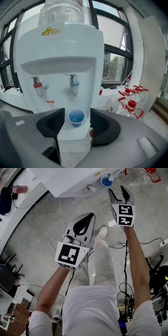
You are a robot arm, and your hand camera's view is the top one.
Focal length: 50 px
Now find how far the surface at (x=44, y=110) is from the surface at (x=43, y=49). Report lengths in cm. approx 24.7 centimetres
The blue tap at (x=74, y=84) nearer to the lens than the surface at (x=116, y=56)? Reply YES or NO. YES.
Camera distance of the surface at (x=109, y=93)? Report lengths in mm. 664 millimetres from the camera.
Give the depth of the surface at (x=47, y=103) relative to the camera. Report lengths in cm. Roughly 16.7 centimetres from the viewpoint.
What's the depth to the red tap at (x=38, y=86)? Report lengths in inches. 3.8 inches from the camera.
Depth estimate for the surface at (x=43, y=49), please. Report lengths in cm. Its depth is about 8.2 centimetres.
